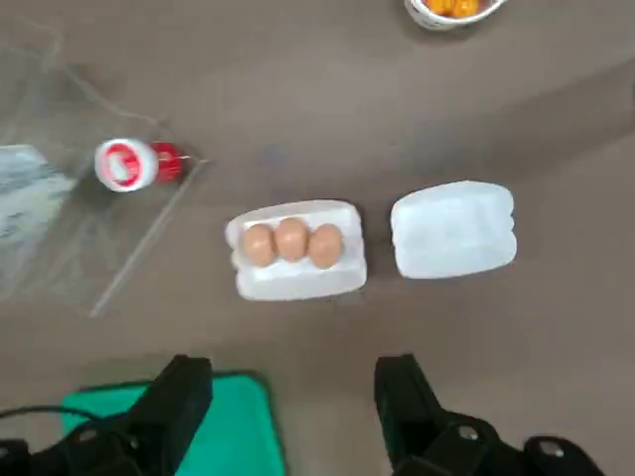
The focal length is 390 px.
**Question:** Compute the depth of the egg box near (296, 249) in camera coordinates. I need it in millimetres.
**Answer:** That's 491 mm.

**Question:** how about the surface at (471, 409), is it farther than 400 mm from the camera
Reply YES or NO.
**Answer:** YES

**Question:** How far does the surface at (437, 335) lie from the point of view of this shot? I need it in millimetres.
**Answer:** The depth is 546 mm.

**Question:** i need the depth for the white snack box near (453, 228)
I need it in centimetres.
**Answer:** About 47.5 cm from the camera.

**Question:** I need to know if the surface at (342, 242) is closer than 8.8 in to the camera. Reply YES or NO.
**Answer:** NO

